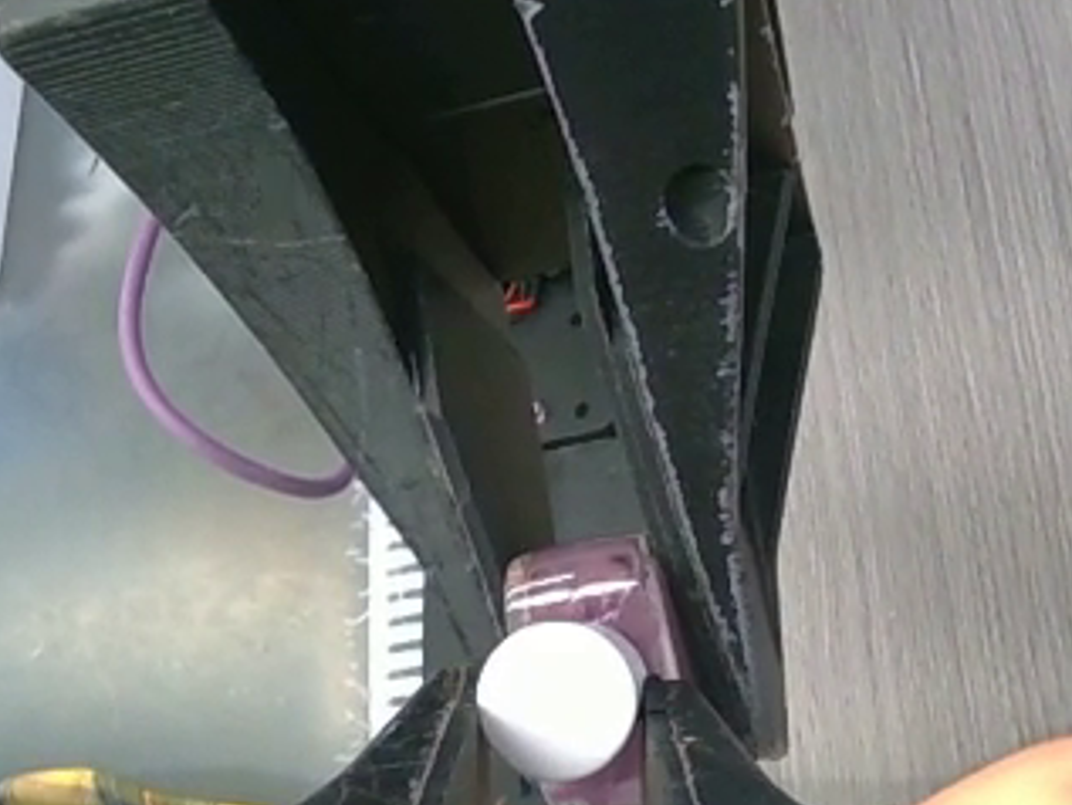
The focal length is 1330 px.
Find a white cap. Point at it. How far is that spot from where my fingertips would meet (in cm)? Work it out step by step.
Where the fingertips would meet: at (564, 703), depth: about 14.9 cm
White cap: at (559, 681), depth: about 13.3 cm
Forward = object depth - fingertip depth = 13.3 - 14.9 = -1.6 cm
Right of the fingertips: about 0.0 cm
Down from the fingertips: about -0.4 cm
Total distance = sqrt(forward^2 + right^2 + down^2) = sqrt((-1.6)^2 + 0.0^2 + (-0.4)^2) = 1.6 cm
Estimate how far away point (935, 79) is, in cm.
50.5
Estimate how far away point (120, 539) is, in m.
0.62
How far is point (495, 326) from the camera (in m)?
0.19
